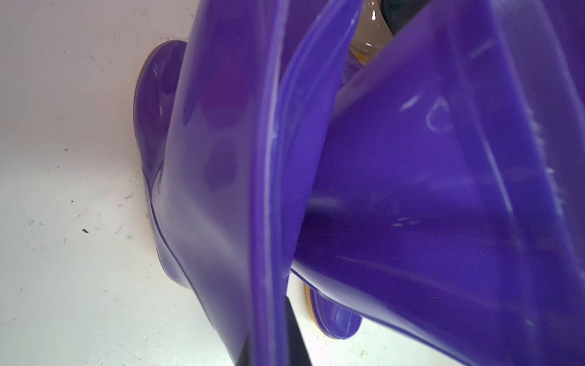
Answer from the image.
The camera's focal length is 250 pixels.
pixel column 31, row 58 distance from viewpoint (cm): 22
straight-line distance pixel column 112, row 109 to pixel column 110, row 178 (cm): 7
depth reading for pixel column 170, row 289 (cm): 25
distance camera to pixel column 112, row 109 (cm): 25
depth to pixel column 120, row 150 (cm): 25
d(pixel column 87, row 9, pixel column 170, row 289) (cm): 31
